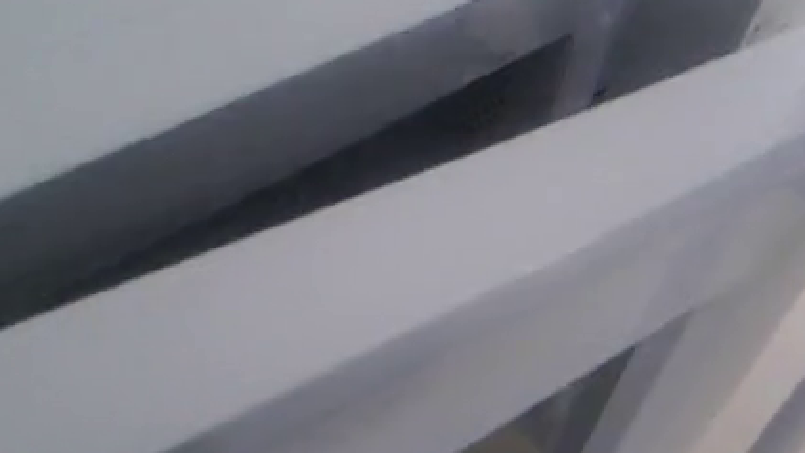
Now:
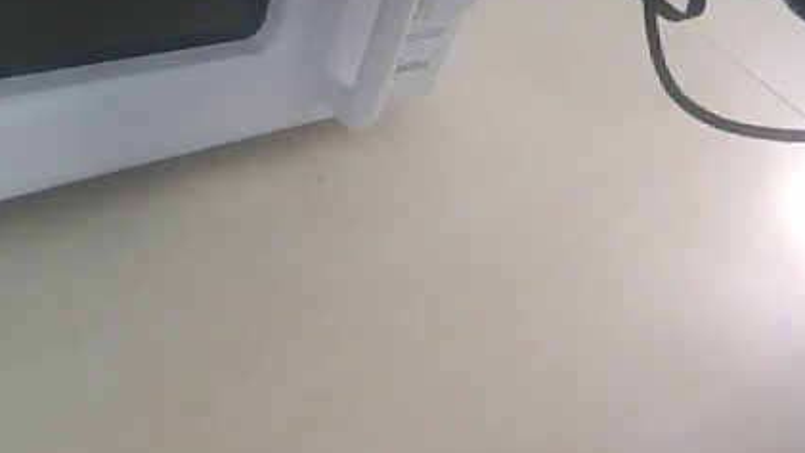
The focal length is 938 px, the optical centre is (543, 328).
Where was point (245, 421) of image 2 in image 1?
out of view
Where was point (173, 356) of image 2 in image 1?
out of view
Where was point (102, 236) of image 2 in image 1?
out of view
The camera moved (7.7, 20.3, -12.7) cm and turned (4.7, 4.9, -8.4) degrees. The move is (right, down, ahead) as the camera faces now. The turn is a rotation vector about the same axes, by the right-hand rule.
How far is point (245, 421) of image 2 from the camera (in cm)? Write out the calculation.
Match in image 1: out of view, so can't triangulate
Estimated depth ≈ 41.5 cm
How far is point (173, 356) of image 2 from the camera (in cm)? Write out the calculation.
Match in image 1: out of view, so can't triangulate
Estimated depth ≈ 42.4 cm
